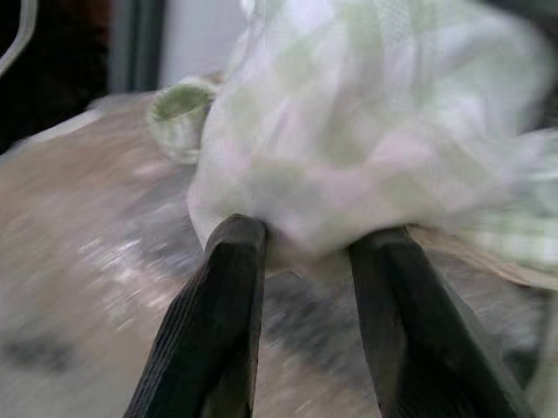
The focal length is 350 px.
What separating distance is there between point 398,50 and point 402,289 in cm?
6.1

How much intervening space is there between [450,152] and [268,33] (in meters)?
0.057

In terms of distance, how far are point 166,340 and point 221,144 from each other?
5.9cm

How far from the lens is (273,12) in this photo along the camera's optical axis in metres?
0.095

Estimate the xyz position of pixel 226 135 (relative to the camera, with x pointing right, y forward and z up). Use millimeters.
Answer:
(-15, 101, 20)

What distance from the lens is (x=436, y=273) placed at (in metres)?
0.070

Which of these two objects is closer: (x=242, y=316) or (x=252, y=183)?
(x=242, y=316)

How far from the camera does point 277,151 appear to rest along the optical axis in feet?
0.291

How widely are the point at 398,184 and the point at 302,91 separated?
0.032 metres

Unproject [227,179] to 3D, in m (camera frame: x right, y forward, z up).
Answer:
(-0.015, 0.099, 0.007)

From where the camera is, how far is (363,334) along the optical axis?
77 millimetres

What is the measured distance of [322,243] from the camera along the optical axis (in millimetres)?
81

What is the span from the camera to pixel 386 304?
0.066 meters

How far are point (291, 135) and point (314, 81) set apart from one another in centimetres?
1.4

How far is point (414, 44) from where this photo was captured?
0.301ft

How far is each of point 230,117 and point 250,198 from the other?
0.025 m

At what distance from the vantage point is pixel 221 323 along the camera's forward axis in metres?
0.059

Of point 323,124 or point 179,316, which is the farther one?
point 323,124

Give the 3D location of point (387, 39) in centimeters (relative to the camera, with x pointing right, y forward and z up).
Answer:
(2.7, 8.9, 4.2)

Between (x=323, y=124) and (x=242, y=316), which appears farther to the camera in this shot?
(x=323, y=124)

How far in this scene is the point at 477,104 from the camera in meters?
0.096
